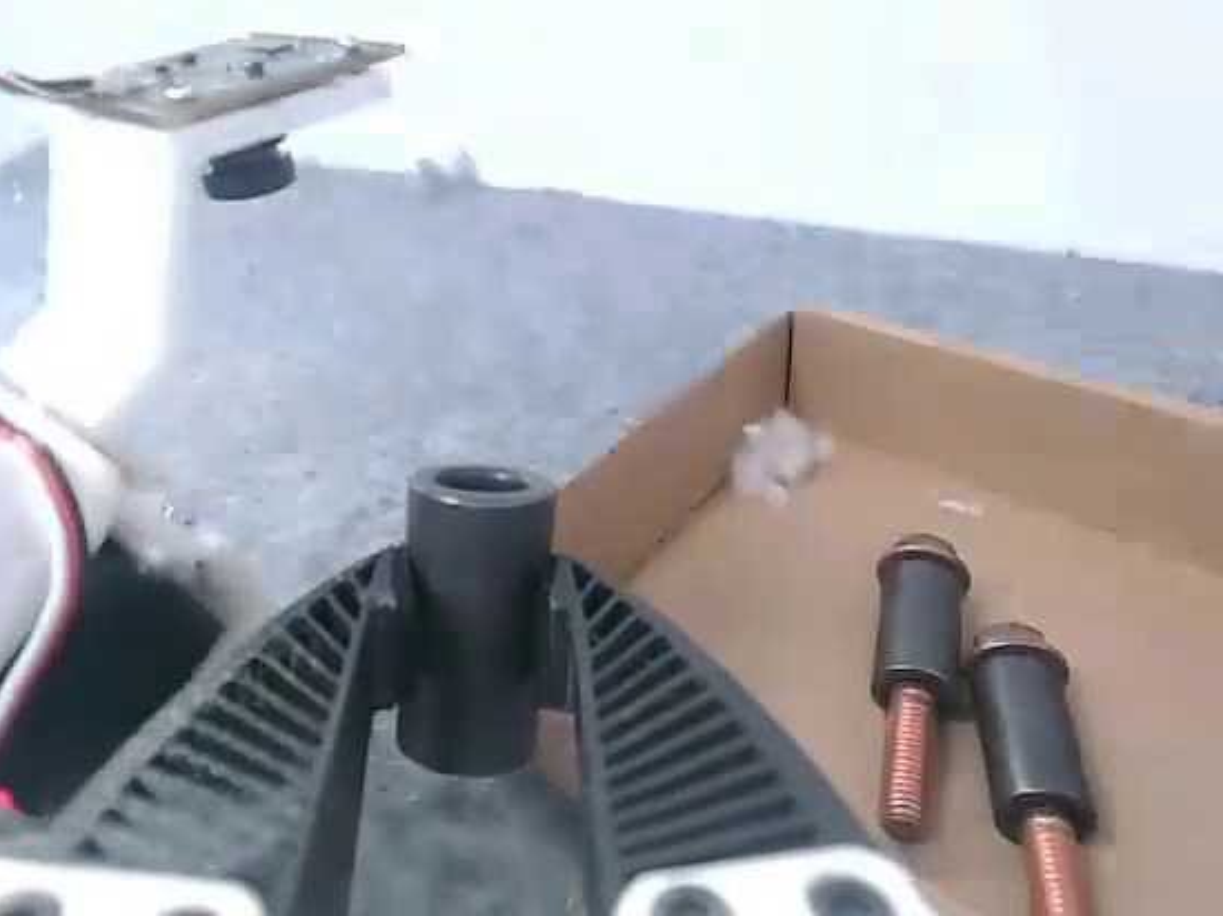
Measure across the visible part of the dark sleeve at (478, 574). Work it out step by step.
True span ≈ 3.8 cm
Opposite edges: (478, 465), (478, 774)
Span in the image = 774 - 465 = 309 px
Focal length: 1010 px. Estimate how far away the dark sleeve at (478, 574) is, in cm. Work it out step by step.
Depth = focal length · true span / span in the image = 1010 · 3.8 / 309 = 12.4 cm
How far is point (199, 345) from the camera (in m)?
0.400
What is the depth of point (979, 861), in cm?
19.1
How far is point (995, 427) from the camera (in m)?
0.273
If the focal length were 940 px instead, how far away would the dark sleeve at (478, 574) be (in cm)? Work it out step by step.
Depth = focal length · true span / span in the image = 940 · 3.8 / 309 = 11.6 cm
